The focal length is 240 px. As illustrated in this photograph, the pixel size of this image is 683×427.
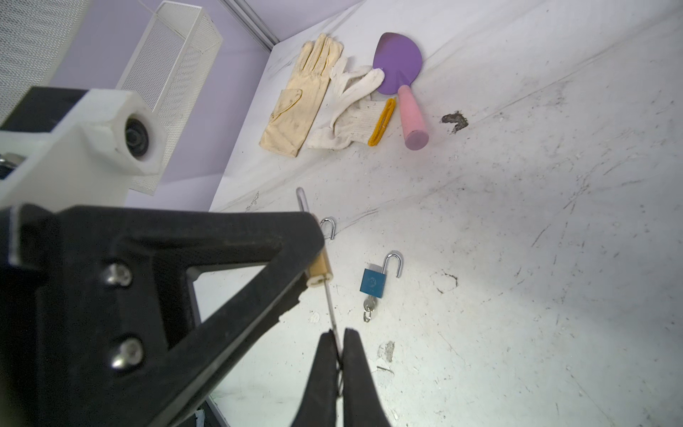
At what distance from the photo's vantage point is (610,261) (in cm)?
17.2

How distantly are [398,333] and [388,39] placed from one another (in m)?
0.376

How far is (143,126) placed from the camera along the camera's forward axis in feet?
0.407

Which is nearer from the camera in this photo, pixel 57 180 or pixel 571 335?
pixel 57 180

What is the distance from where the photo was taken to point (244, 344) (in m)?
0.086

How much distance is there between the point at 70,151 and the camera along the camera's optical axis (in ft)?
0.323

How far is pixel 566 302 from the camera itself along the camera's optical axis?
17.8cm

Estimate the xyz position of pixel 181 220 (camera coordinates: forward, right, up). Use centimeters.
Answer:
(8.2, -5.3, -0.5)

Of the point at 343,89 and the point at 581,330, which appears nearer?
the point at 581,330

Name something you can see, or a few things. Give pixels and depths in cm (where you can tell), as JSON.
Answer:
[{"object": "brass padlock", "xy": [320, 271], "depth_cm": 9.0}, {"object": "key", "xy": [329, 302]}, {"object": "purple trowel", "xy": [401, 62], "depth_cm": 34.3}]

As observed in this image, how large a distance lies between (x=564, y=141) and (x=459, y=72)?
0.140 metres

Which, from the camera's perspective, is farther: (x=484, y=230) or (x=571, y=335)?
(x=484, y=230)

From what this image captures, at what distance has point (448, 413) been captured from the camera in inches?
7.79

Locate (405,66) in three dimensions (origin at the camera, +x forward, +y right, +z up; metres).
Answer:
(0.337, 0.096, 0.185)

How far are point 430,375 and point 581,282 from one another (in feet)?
0.447

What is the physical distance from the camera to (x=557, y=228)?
0.194 m

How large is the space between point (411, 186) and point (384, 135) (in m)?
0.088

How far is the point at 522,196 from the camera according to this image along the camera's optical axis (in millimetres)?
215
